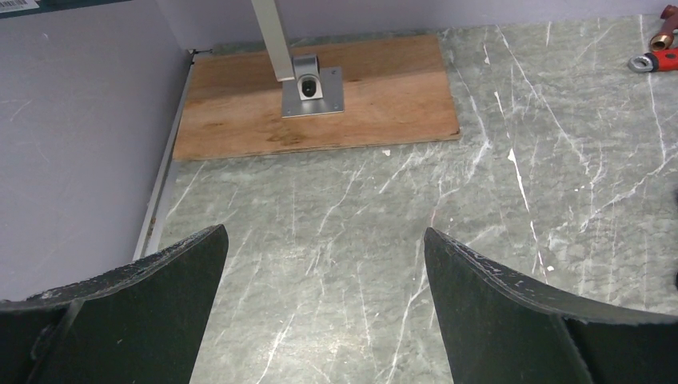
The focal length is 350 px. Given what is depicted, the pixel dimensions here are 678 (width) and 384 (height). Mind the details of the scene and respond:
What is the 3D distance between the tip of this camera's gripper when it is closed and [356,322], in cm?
29.4

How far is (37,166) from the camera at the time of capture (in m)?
0.375

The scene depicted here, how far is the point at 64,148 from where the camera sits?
41.0 centimetres

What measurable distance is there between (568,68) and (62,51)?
72.4 centimetres

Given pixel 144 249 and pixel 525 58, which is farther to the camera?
pixel 525 58

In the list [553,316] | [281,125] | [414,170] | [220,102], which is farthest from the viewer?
[220,102]

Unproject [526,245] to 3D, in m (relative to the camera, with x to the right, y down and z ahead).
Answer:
(0.237, 0.064, 0.431)

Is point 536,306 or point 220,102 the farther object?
point 220,102

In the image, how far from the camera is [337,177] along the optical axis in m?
0.504

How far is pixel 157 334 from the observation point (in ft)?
0.308

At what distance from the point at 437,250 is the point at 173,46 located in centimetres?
69.9

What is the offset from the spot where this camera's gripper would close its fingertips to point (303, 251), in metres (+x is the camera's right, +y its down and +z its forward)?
(-0.040, 0.058, 0.307)

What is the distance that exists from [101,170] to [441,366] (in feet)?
1.625

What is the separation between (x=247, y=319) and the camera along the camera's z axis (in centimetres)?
42.2

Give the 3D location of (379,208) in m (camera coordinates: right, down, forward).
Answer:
(0.057, 0.019, 0.474)

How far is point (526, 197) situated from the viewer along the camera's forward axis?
0.461m

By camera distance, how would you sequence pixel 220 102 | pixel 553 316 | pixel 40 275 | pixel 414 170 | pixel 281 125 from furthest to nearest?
1. pixel 220 102
2. pixel 281 125
3. pixel 414 170
4. pixel 40 275
5. pixel 553 316

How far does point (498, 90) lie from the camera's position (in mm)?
551

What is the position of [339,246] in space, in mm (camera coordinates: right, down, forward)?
(2, 69, 454)

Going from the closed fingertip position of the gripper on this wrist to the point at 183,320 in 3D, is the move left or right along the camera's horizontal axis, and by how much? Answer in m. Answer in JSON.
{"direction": "left", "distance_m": 0.043}

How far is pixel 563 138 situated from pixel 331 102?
349 millimetres

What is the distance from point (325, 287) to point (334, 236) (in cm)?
6.9

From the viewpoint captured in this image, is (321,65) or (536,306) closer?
(536,306)

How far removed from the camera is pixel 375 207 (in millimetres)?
476

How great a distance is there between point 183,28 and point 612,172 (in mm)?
753

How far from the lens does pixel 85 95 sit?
44.2 cm

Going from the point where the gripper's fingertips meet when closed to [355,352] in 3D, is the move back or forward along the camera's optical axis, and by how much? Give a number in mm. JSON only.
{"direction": "forward", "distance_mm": 244}
